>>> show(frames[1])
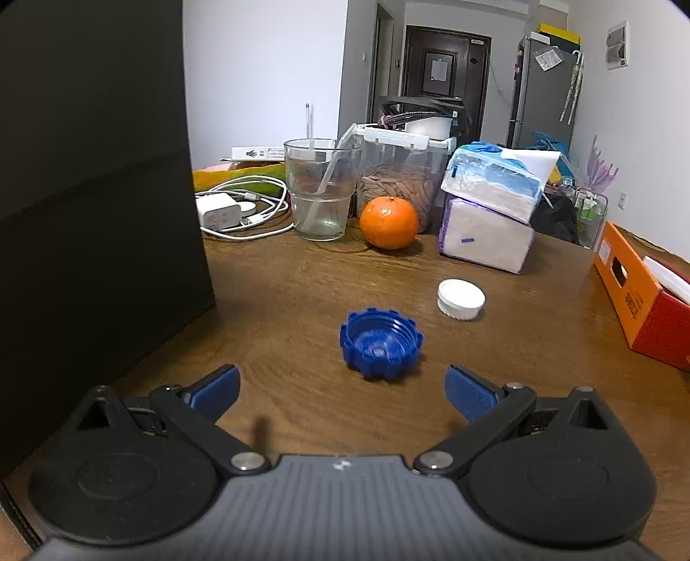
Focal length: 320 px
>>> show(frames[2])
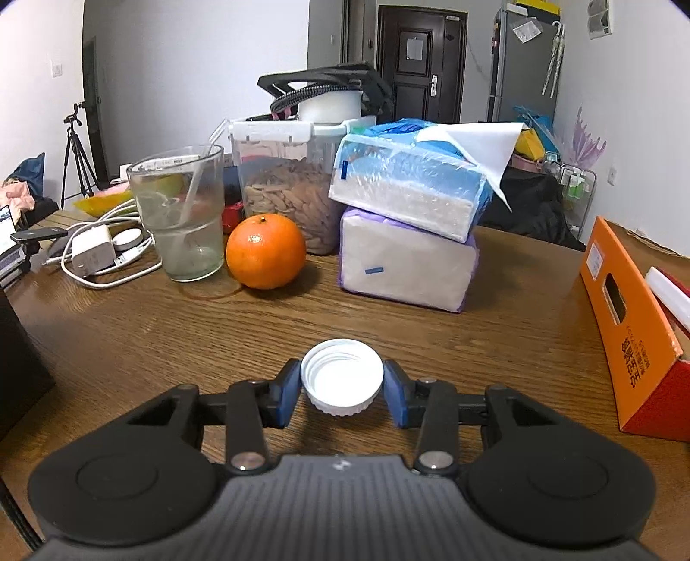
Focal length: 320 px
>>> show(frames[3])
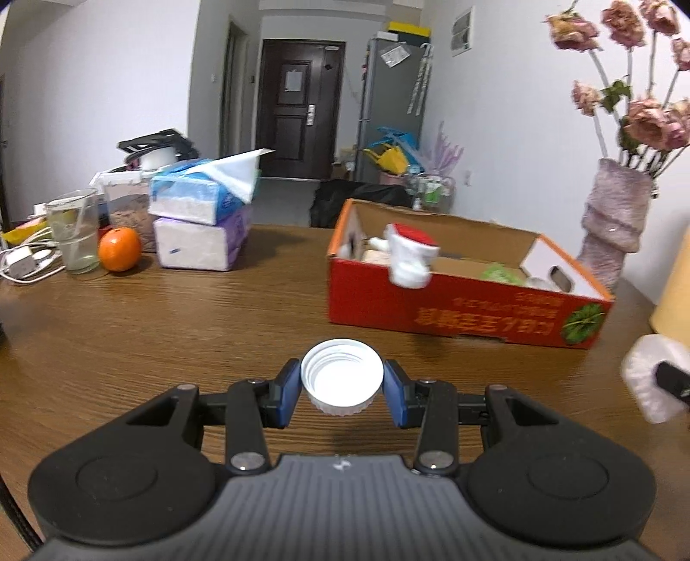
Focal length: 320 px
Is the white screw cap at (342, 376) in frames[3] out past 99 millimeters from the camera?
Yes.
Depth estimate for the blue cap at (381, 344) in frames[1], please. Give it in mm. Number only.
218
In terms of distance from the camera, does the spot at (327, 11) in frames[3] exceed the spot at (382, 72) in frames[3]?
Yes.
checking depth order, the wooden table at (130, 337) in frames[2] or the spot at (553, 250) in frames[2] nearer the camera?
wooden table at (130, 337) in frames[2]
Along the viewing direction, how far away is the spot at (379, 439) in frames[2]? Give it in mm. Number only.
160
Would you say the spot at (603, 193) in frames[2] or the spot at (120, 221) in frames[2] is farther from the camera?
spot at (603, 193) in frames[2]
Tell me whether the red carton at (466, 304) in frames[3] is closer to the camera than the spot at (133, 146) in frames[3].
Yes.
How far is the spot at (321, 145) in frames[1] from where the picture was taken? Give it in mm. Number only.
376
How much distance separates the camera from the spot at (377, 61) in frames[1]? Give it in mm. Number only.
3204
